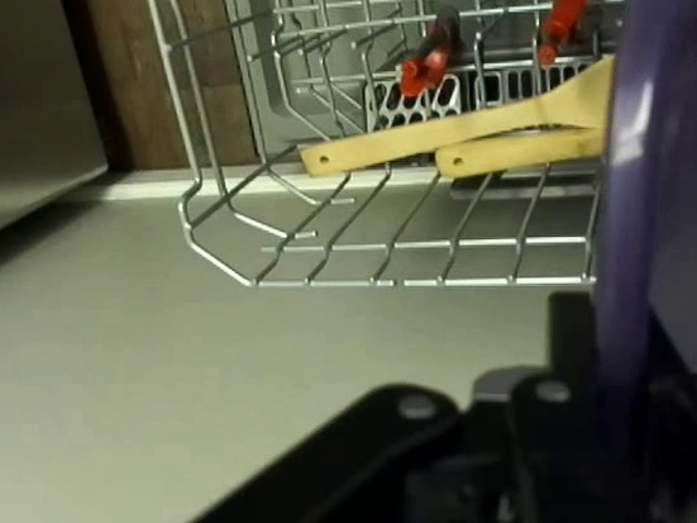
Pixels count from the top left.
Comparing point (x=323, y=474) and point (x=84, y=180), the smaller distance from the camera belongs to point (x=323, y=474).
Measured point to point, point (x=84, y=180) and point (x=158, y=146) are 12.6 centimetres apart.
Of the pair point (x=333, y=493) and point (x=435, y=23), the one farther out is point (x=435, y=23).
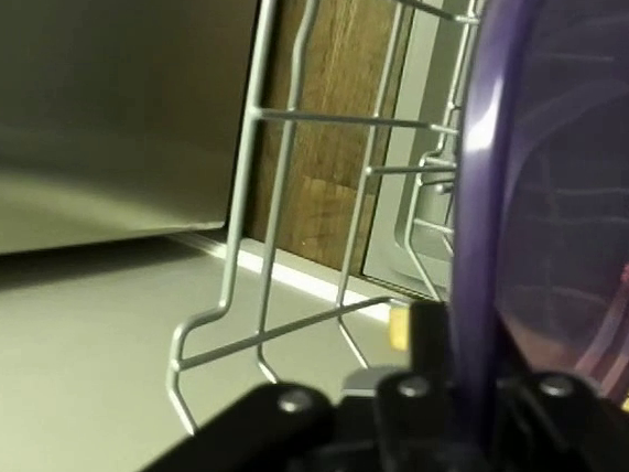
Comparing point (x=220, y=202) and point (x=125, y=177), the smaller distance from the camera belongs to point (x=125, y=177).
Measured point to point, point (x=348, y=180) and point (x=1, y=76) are 45.3 centimetres apart.
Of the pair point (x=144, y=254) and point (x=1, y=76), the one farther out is point (x=144, y=254).
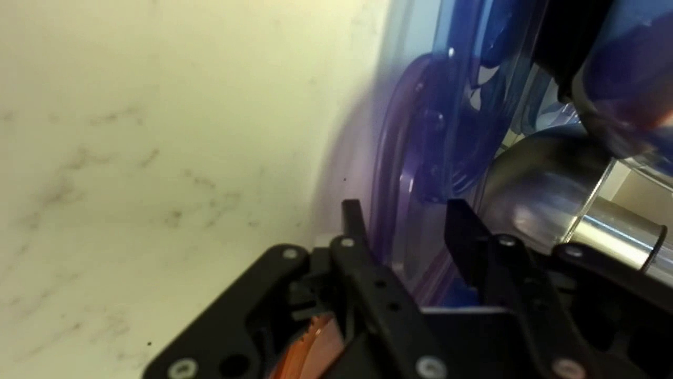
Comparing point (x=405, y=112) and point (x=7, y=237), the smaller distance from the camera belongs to point (x=7, y=237).
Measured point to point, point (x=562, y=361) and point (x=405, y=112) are 12.9 centimetres apart.
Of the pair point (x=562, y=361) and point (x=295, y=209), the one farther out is point (x=295, y=209).
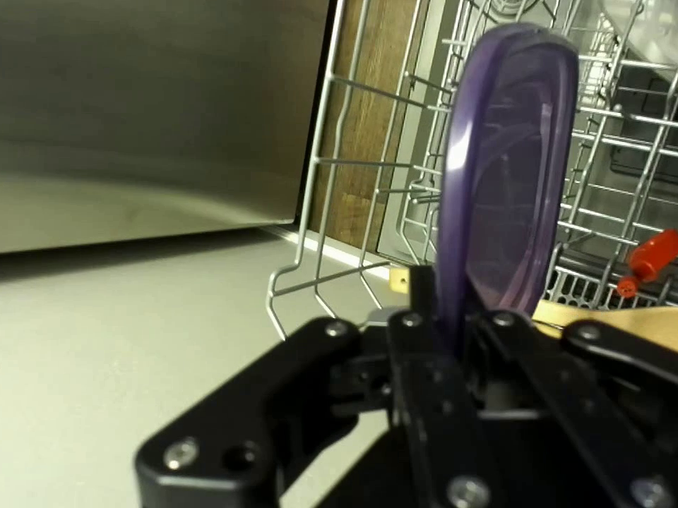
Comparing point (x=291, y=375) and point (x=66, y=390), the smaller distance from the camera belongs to point (x=291, y=375).
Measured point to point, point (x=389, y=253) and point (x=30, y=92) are 60.7 centimetres apart.
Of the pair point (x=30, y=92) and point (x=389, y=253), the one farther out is point (x=389, y=253).
